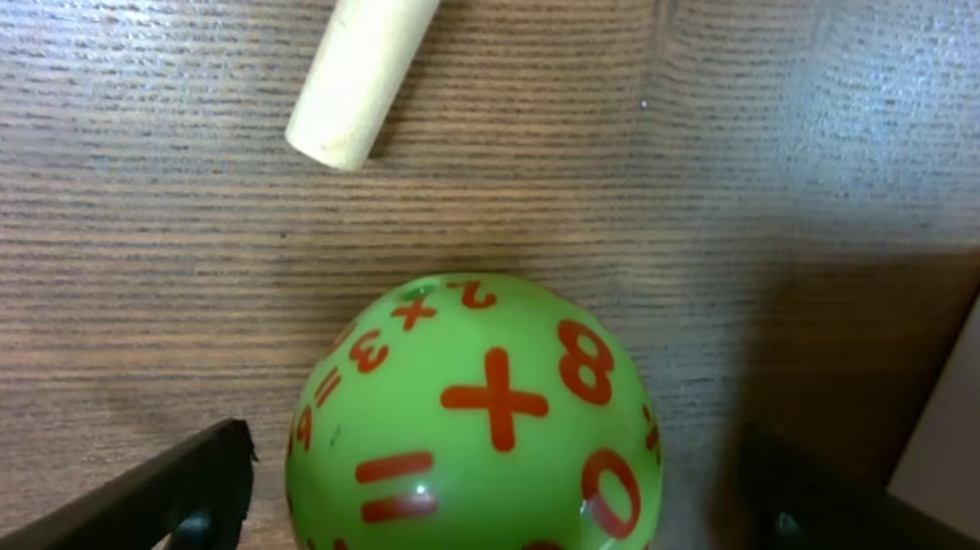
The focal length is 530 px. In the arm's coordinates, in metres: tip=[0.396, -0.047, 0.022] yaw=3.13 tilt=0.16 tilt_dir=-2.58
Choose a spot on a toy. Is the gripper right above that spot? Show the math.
Toy: at (475, 442)
Going straight down, the gripper lands at: (473, 343)
Gap right in the image ≈ -0.005 m
Gap up in the image ≈ 0.019 m (measured in the arm's xy plane; from this camera angle, the point appears below the landing spot)
Image right, in the arm's axes = (cos(yaw), sin(yaw)) = (cos(3.13), sin(3.13)) = (-1.000, 0.012)
Image up, in the arm's axes = (-sin(yaw), cos(yaw)) = (-0.012, -1.000)
Move = gap right × image right + gap up × image up = -0.005 × (-1.000, 0.012) + 0.019 × (-0.012, -1.000) = (0.005, -0.019) m
Goal = tip + move = (0.396, -0.047) + (0.005, -0.019) = (0.401, -0.066) m
Length of the move = √(0.005² + (-0.019)²) = 0.01965 m
Lined up (within 0.02 m)? 0.01965 < 0.02, so yes
